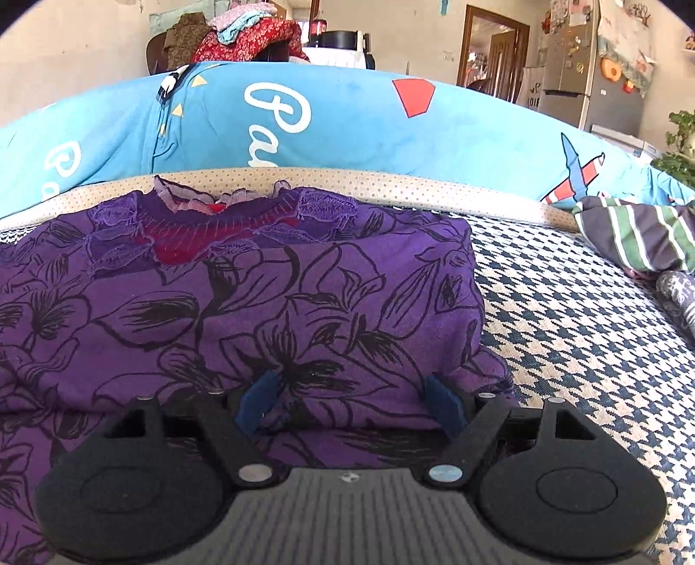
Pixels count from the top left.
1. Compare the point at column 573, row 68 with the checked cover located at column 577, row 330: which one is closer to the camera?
checked cover located at column 577, row 330
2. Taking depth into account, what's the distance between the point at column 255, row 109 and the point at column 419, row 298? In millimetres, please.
301
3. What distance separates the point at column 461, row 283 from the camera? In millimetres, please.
193
